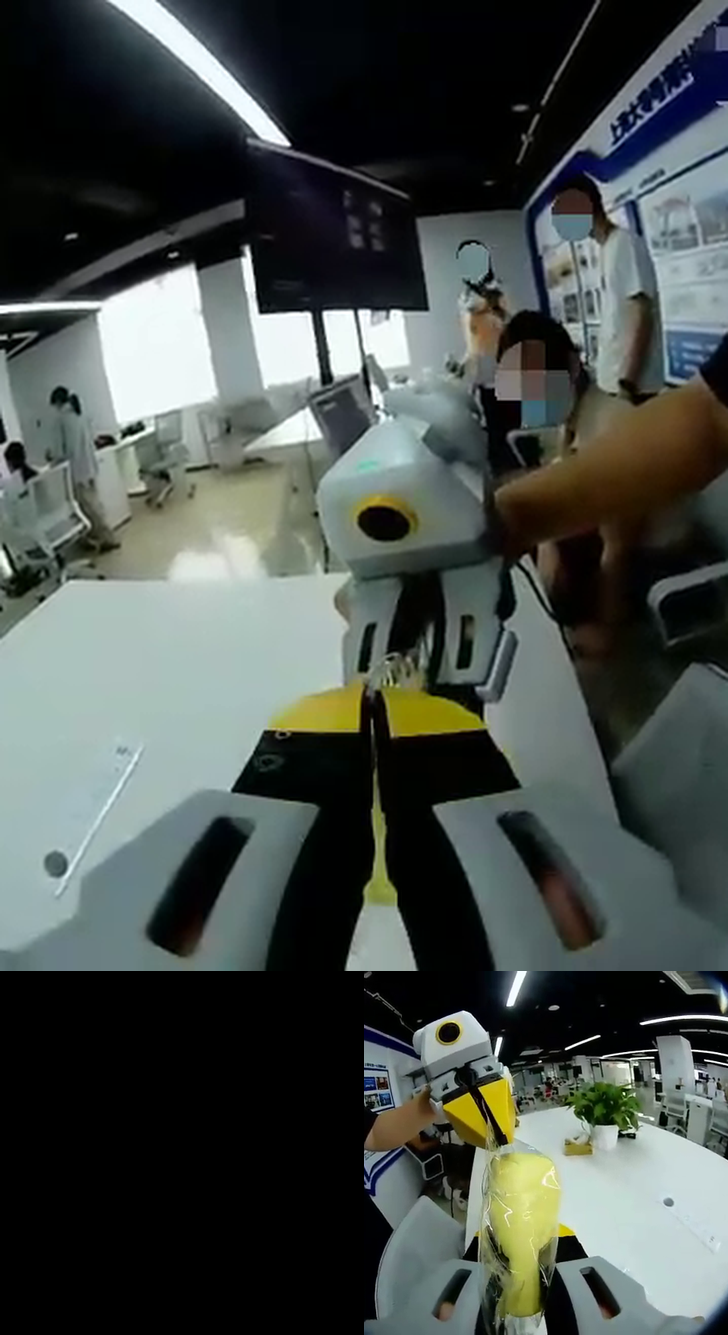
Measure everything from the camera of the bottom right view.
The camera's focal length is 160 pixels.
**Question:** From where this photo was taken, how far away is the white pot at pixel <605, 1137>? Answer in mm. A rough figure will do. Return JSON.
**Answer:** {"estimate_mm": 709}

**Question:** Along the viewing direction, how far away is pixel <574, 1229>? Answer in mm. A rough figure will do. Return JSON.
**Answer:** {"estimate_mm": 385}

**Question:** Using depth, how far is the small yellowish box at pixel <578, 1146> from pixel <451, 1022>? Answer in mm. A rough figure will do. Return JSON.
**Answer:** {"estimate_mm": 681}

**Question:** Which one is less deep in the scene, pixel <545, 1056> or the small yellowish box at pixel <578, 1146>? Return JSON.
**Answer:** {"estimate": "small yellowish box at pixel <578, 1146>"}

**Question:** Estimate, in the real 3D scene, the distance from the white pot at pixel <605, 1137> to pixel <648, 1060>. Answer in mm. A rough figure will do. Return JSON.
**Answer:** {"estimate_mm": 5518}

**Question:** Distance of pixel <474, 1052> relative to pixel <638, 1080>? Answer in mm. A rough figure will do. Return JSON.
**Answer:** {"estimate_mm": 6036}

